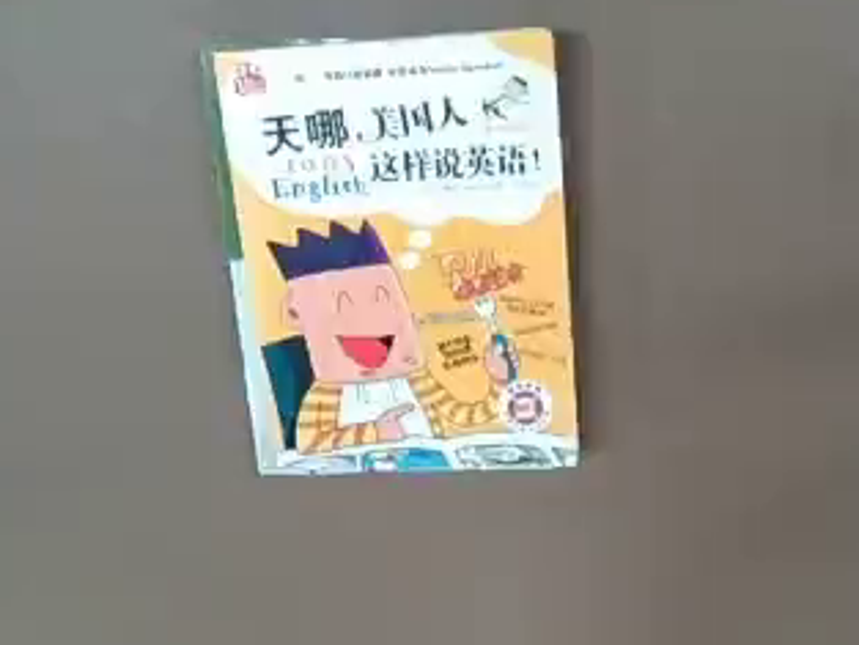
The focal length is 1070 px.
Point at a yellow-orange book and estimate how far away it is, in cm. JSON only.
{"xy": [402, 253], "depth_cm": 57.8}
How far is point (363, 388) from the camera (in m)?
0.604
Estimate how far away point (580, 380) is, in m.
0.616
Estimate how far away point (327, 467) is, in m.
0.622
